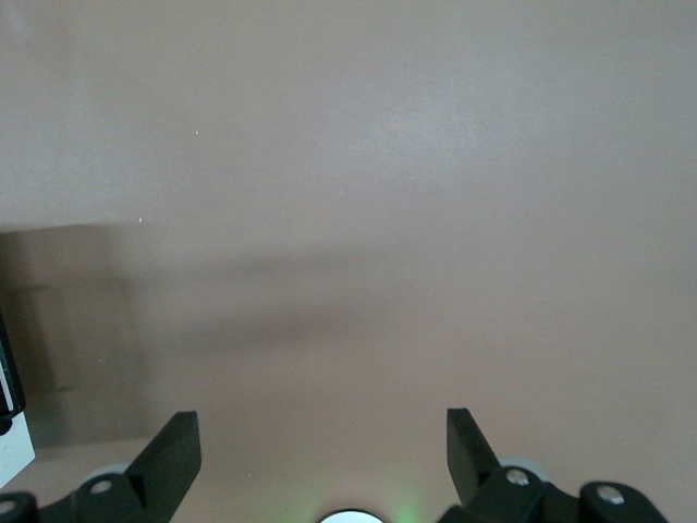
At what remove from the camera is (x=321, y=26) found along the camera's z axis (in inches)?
22.22

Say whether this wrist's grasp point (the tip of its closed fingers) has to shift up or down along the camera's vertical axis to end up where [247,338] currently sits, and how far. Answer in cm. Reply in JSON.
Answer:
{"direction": "down", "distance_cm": 5.6}

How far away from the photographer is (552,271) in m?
0.617

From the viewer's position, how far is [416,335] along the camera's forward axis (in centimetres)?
64.2

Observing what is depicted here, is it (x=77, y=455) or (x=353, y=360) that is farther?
(x=77, y=455)

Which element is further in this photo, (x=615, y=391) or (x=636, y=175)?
(x=615, y=391)

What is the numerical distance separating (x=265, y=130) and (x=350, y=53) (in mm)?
156

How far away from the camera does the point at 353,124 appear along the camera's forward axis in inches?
23.11

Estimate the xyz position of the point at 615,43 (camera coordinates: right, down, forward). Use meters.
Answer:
(0.354, -0.294, 0.558)

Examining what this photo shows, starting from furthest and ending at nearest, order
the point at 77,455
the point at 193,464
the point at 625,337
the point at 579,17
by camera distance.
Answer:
the point at 77,455 > the point at 625,337 > the point at 579,17 > the point at 193,464

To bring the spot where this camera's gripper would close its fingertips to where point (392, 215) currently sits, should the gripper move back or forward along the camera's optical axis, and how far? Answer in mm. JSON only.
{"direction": "forward", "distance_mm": 445}

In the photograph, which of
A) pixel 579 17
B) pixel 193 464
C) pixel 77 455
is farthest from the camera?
pixel 77 455

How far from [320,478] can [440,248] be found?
42.5 centimetres

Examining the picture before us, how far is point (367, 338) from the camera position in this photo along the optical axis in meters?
0.645

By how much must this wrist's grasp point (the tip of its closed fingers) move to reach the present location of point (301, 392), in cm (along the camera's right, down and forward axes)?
(-6.8, 14.5, 50.1)

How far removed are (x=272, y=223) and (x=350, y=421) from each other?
0.334m

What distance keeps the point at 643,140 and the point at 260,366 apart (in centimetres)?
64.5

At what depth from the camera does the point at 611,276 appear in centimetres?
61.6

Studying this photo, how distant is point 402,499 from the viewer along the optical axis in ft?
2.283

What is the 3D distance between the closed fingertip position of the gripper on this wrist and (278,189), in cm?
48.2

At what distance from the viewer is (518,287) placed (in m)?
0.623

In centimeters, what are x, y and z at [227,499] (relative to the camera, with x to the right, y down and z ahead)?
(-20.9, 39.9, 70.5)

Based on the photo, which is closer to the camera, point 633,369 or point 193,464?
point 193,464

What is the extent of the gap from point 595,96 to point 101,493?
67.6cm

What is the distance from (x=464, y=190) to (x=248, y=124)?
0.318 metres

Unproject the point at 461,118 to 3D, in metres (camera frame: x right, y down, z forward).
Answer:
(0.152, -0.201, 0.581)

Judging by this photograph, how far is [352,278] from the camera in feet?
2.060
